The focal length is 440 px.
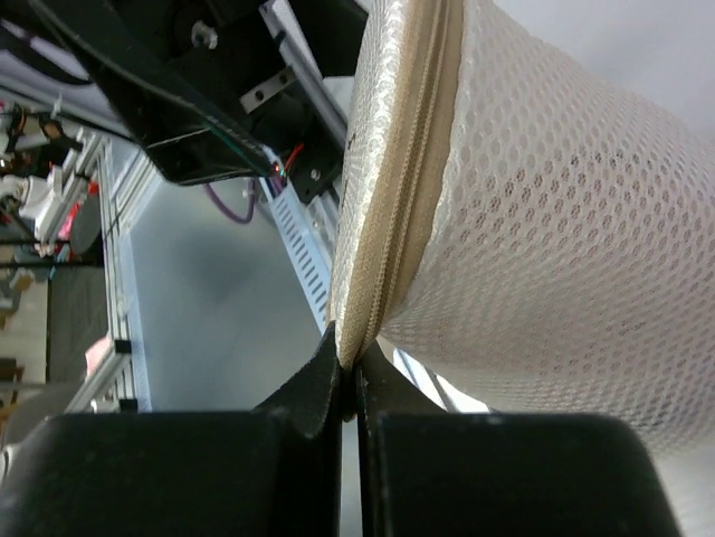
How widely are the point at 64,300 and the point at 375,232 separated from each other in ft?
15.005

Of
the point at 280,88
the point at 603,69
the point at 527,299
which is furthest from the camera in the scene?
the point at 603,69

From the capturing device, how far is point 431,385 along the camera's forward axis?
1.088 ft

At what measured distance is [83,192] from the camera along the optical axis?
1.258m

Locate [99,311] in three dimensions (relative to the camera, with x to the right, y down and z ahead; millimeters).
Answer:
(-1853, 304, 3143)

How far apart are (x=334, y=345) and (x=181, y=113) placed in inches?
5.55

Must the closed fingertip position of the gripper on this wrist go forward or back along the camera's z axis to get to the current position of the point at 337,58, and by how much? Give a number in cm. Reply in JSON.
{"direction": "forward", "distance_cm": 9.8}

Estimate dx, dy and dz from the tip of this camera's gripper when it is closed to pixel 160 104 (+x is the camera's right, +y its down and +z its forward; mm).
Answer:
(-90, -99, 56)

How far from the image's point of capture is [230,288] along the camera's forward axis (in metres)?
0.558

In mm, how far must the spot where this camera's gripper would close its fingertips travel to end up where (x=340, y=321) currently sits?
39

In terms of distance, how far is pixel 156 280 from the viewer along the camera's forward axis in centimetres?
71.9

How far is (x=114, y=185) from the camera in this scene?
3.262 feet

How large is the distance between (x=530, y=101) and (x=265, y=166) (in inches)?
4.33

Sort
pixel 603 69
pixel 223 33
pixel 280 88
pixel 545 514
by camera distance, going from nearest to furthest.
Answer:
pixel 545 514 < pixel 223 33 < pixel 280 88 < pixel 603 69

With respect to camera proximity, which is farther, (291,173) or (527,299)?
(291,173)

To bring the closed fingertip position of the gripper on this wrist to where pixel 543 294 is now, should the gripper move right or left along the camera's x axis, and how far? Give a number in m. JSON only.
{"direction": "right", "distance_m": 0.054}

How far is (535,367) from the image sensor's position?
0.453 feet

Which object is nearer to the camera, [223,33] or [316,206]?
[223,33]

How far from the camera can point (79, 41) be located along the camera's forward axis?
6.96 inches

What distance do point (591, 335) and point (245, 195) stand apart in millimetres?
509

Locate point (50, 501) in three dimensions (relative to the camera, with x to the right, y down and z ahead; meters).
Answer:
(-0.021, 0.016, 0.030)

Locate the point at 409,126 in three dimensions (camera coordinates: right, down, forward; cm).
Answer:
(1.2, -3.2, 9.7)

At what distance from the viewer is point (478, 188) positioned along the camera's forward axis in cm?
10.4

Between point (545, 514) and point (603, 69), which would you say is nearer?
point (545, 514)

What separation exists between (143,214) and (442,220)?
0.841 m

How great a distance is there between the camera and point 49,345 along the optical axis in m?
3.912

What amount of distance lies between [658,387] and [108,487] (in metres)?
0.161
